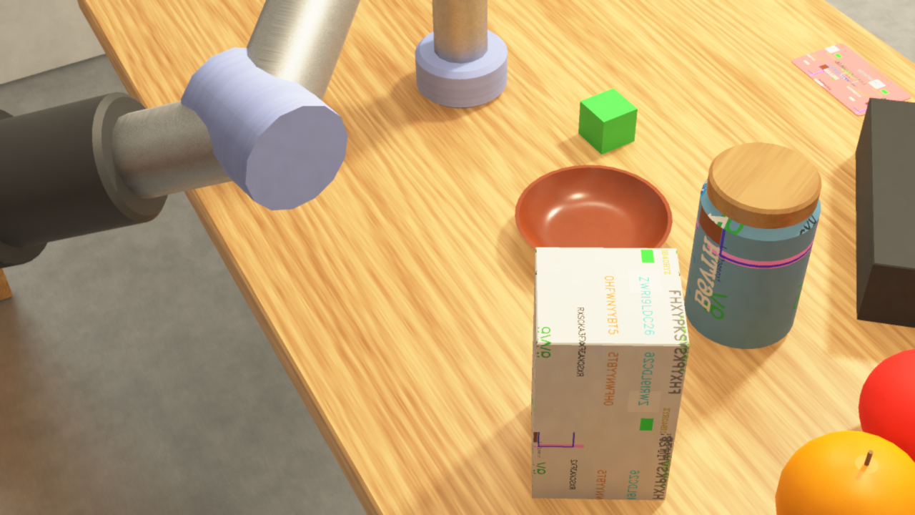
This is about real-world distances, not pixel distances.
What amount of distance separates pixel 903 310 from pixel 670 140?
231mm

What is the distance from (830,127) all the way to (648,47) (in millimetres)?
170

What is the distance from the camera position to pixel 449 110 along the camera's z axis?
959 mm

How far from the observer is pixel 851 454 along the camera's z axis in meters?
0.620

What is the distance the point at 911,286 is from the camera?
75.5 centimetres

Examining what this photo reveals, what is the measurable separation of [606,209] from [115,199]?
0.392 meters

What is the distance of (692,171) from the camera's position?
89.7 centimetres

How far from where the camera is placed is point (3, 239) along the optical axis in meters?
0.607

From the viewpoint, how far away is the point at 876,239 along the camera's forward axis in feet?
2.510

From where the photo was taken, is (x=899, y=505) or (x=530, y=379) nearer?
(x=899, y=505)

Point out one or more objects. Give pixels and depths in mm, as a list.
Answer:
- box (606, 372): 613 mm
- card (848, 77): 976 mm

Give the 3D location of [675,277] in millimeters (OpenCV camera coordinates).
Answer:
(114, 11, 631)

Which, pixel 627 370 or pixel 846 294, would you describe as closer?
pixel 627 370

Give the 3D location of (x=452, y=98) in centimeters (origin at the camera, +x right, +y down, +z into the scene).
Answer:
(-0.4, -12.5, 94.9)

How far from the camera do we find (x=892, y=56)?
0.996m

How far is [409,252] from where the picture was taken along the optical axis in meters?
0.842

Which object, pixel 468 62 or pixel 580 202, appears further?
pixel 468 62

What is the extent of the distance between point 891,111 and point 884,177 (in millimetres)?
76
